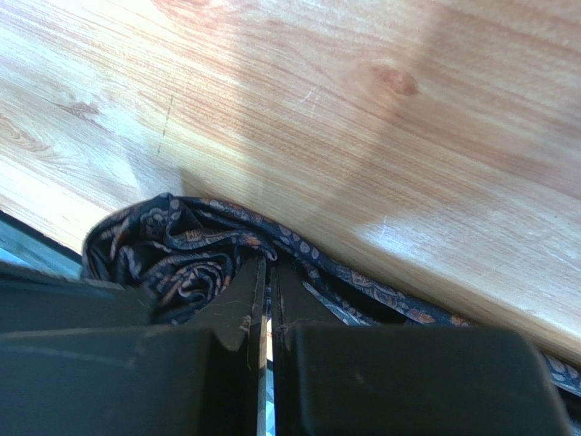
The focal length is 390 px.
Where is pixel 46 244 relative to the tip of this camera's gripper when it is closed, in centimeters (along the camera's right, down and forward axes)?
(-21.4, 0.7, 19.3)

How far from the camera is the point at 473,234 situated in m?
0.096

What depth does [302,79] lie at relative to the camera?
8.3 centimetres

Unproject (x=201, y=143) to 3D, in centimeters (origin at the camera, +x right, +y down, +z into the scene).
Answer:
(-2.7, -2.3, 11.7)

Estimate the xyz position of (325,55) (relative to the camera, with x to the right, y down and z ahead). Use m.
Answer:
(0.007, -0.032, 0.076)

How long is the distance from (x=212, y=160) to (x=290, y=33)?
0.054 meters

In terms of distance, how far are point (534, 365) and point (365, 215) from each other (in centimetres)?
7.7

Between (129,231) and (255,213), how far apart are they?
48 millimetres

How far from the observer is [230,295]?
0.099 metres

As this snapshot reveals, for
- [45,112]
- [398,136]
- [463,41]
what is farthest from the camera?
[45,112]

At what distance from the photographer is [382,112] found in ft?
0.264

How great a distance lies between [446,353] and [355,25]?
5.8cm

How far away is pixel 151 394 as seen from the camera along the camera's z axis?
30mm

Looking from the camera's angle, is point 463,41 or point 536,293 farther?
point 536,293

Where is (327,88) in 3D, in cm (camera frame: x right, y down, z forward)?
(0.8, -2.7, 8.2)

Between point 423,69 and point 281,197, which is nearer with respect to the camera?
point 423,69

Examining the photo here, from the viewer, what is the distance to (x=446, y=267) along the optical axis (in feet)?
0.365

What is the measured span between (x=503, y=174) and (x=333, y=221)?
0.163 feet

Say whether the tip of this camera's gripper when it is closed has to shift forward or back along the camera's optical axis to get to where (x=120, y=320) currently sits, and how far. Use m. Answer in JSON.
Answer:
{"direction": "back", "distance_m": 0.033}

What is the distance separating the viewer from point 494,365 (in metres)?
0.033

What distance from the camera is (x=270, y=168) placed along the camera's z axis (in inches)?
4.38

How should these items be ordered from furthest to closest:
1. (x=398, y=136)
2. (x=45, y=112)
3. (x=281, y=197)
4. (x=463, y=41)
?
(x=45, y=112), (x=281, y=197), (x=398, y=136), (x=463, y=41)

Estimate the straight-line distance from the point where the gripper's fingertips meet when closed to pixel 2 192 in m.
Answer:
0.243

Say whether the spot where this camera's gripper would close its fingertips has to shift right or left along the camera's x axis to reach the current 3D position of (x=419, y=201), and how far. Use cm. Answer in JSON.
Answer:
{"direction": "right", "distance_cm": 3.8}

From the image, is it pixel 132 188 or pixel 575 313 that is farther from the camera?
pixel 132 188

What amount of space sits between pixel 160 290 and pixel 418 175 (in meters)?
0.093

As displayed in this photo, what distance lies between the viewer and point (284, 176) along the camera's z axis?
0.112m
